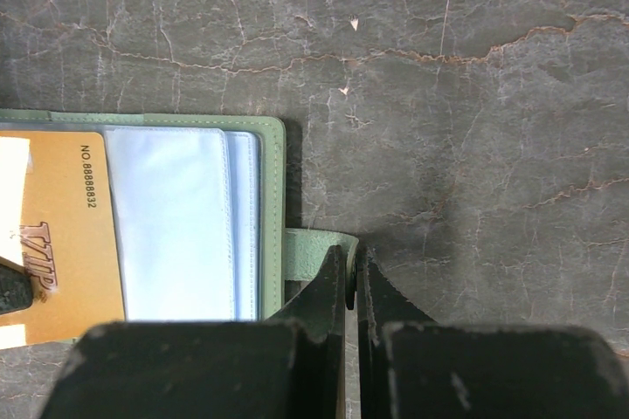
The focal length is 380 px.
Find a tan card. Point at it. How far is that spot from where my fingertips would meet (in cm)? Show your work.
Where the fingertips would meet: at (353, 253), depth ≈ 15.0 cm
Tan card: at (51, 229), depth ≈ 14.5 cm
Forward = object depth - fingertip depth = 14.5 - 15.0 = -0.5 cm
Right of the fingertips ≈ -11.6 cm
Down from the fingertips ≈ -1.0 cm
Straight-line distance = sqrt(forward^2 + right^2 + down^2) = sqrt((-0.5)^2 + (-11.6)^2 + (-1.0)^2) = 11.7 cm
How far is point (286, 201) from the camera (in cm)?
15.2
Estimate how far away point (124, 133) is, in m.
0.143
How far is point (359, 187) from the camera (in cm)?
14.9
